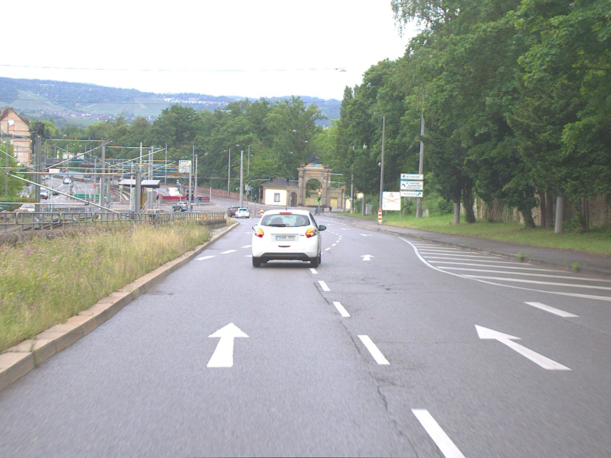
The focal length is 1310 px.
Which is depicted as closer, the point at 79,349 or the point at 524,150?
the point at 79,349

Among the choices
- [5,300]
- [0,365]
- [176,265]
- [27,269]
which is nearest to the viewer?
[0,365]

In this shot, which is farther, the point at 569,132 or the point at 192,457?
the point at 569,132

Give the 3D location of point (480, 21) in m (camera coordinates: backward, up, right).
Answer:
(-62.43, 9.81, 8.33)

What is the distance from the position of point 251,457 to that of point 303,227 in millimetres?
24215

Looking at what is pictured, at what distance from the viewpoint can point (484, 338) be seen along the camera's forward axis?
15193mm

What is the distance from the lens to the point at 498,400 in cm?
1029

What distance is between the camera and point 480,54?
61.5m

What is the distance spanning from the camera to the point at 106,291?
19.2 meters

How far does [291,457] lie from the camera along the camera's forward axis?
793 centimetres

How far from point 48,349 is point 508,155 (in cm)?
5430

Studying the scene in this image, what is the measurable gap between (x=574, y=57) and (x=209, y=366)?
28.0 metres

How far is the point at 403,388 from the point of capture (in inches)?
428

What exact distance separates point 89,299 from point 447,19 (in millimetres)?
53611

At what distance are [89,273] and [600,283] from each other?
11393 mm

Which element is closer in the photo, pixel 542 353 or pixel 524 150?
pixel 542 353

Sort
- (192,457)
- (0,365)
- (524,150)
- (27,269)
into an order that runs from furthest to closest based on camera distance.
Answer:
1. (524,150)
2. (27,269)
3. (0,365)
4. (192,457)

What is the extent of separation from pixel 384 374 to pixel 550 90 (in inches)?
1538

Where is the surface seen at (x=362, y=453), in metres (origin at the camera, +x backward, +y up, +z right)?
(-8.07, -1.38, 0.35)

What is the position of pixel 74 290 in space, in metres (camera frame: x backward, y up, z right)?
(-17.53, -0.82, -3.11)

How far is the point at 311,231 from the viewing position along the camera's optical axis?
32.0 metres

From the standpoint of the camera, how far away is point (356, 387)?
10865mm

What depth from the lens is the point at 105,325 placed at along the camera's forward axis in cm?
1643
